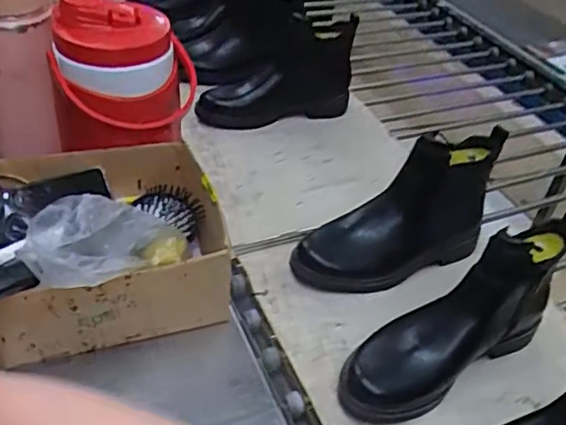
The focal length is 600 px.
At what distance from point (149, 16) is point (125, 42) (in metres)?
0.064

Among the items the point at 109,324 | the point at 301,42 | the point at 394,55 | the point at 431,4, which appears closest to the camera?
the point at 109,324

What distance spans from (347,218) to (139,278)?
0.292 m

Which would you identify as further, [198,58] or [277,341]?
[198,58]

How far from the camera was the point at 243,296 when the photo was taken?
28.19 inches

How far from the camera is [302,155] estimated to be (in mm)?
936

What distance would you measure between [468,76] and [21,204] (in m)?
0.917

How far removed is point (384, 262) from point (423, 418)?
0.195 meters

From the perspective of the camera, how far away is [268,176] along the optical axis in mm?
885

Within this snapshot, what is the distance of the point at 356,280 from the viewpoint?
0.726m

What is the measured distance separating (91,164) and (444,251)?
44.3cm

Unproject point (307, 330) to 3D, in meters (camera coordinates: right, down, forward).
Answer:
(0.027, 0.131, 0.671)

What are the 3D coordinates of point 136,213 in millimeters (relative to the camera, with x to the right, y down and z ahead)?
(-137, 1, 560)

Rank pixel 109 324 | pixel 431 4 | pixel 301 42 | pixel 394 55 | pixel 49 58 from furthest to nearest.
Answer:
1. pixel 431 4
2. pixel 394 55
3. pixel 301 42
4. pixel 49 58
5. pixel 109 324

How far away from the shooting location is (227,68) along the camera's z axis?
42.43 inches

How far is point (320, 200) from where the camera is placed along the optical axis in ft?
2.836

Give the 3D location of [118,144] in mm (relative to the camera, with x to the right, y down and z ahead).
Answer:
(-187, -77, 680)

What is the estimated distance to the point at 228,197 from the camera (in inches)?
32.82

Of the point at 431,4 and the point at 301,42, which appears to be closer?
the point at 301,42

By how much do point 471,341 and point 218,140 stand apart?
50.1 cm

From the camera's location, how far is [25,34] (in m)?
0.671

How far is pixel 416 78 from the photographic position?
116.3 cm

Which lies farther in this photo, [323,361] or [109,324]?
[323,361]
